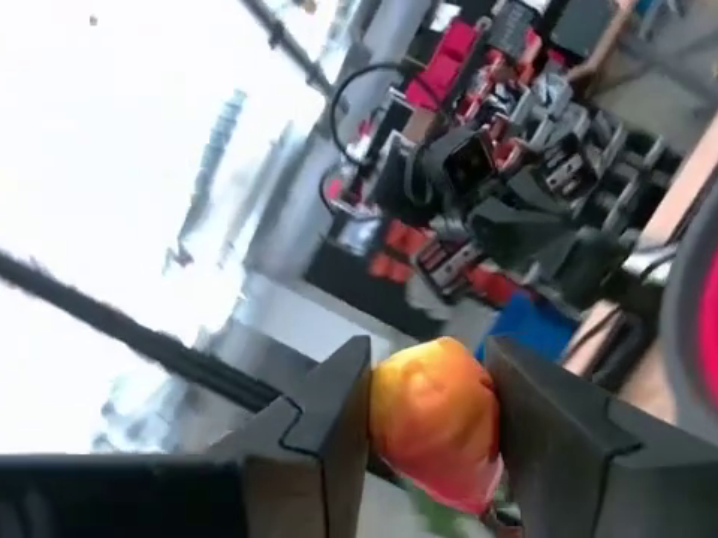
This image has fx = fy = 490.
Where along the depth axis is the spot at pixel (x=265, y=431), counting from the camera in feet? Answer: 0.2
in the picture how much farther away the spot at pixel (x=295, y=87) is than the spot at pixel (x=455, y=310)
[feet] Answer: 5.4
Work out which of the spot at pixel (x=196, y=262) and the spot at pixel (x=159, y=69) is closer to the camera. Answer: spot at pixel (x=159, y=69)
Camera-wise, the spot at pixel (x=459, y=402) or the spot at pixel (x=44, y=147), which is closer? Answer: spot at pixel (x=459, y=402)
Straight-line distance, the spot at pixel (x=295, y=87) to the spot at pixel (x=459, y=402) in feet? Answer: 15.8
